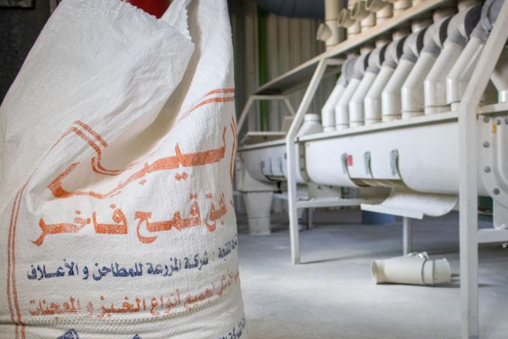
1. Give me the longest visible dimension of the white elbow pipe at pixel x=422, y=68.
0.48 meters.
